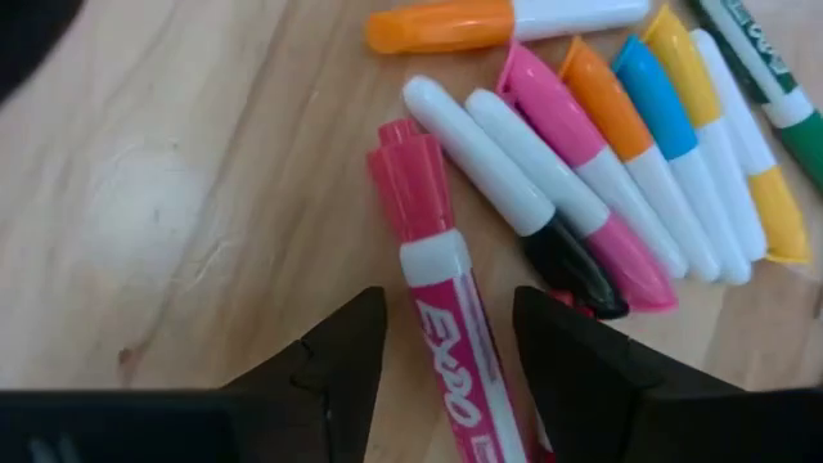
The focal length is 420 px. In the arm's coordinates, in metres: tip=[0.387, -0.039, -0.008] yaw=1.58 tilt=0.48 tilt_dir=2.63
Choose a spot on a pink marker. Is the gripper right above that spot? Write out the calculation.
Pink marker: pixel (437, 309)
Going straight down, the gripper lands at: (452, 307)
Error right in the picture ≈ -0.008 m
Error up in the picture ≈ 0.001 m
Picture right, in the arm's axes = (cos(yaw), sin(yaw)) = (cos(1.58), sin(1.58)) = (-0.009, 1.000)
Picture up, in the arm's axes = (-sin(yaw), cos(yaw)) = (-1.000, -0.009)
Move = error right * picture right + error up * picture up = -0.008 * (-0.009, 1.000) + 0.001 * (-1.000, -0.009) = (-0.001, -0.008) m
Goal = tip + move = (0.387, -0.039) + (-0.001, -0.008) = (0.386, -0.047) m
Length of the move = sqrt((-0.001)^2 + (-0.008)^2) = 0.008 m
Lined up (within 0.02 m)? 0.008 < 0.02, so yes
